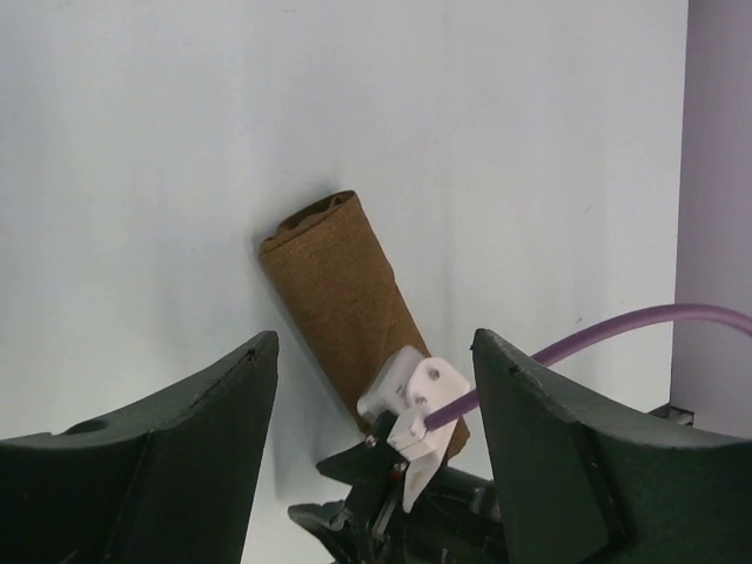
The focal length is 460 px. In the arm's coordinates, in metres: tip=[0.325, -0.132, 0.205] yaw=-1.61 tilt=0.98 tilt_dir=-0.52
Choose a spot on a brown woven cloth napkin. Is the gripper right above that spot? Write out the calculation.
Brown woven cloth napkin: pixel (327, 267)
Where the gripper would land: (210, 296)
Error right in the picture ≈ 0.076 m
Error up in the picture ≈ 0.019 m
Picture right, in the arm's axes = (cos(yaw), sin(yaw)) = (cos(-1.61), sin(-1.61)) = (-0.039, -0.999)
Picture up, in the arm's axes = (-sin(yaw), cos(yaw)) = (0.999, -0.039)
Move = error right · picture right + error up · picture up = 0.076 · (-0.039, -0.999) + 0.019 · (0.999, -0.039) = (0.016, -0.077) m
Target = tip + move = (0.325, -0.132) + (0.016, -0.077) = (0.341, -0.209) m
Distance to move = √(0.016² + (-0.077)²) = 0.079 m
Lined up (within 0.02 m)? 0.079 ≥ 0.02, so no
